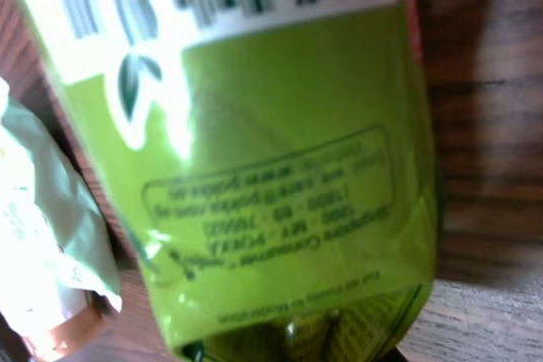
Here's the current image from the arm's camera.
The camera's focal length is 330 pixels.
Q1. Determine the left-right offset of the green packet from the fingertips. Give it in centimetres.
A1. 1.0 centimetres to the left.

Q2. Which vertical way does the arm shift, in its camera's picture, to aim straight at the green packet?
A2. Up.

